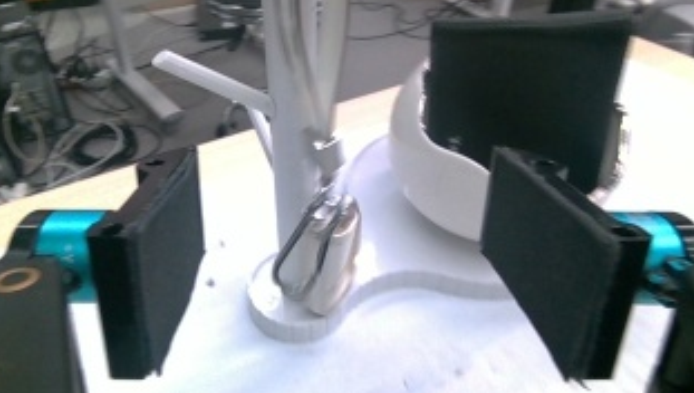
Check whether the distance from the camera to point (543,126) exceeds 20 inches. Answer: no
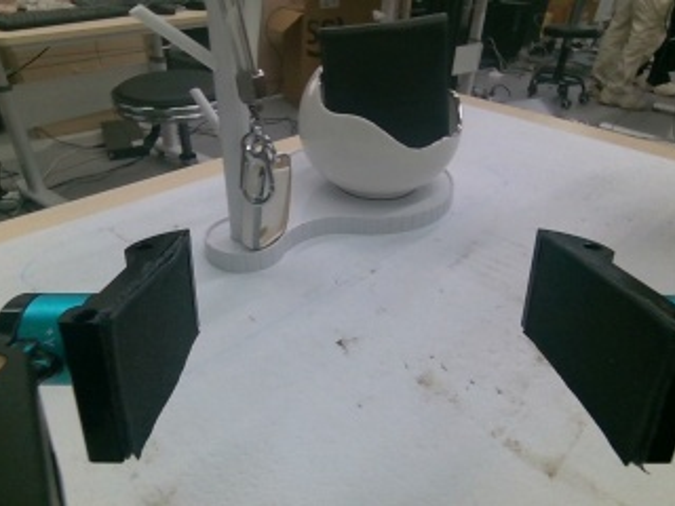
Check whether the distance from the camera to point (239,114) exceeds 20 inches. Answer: no
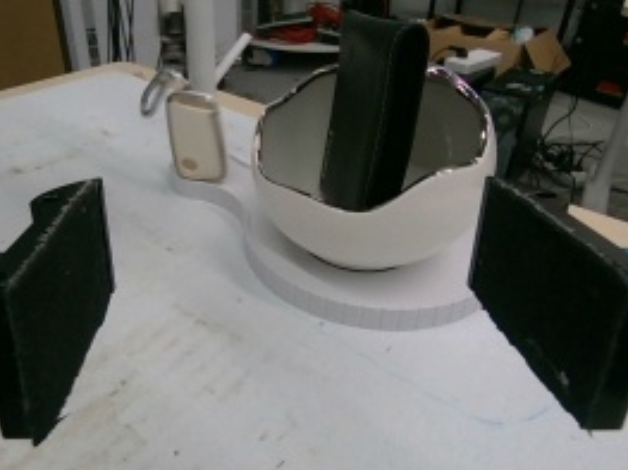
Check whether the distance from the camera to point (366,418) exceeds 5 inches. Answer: yes
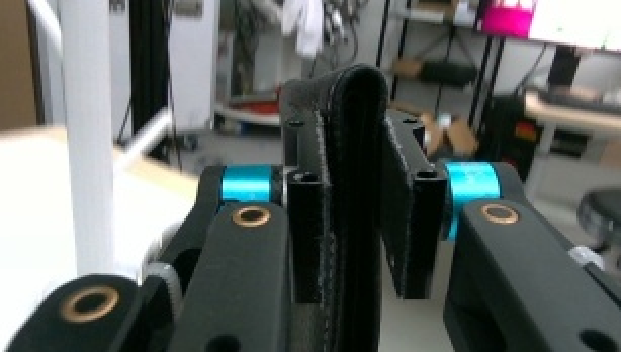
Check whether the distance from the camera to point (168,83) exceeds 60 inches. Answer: no
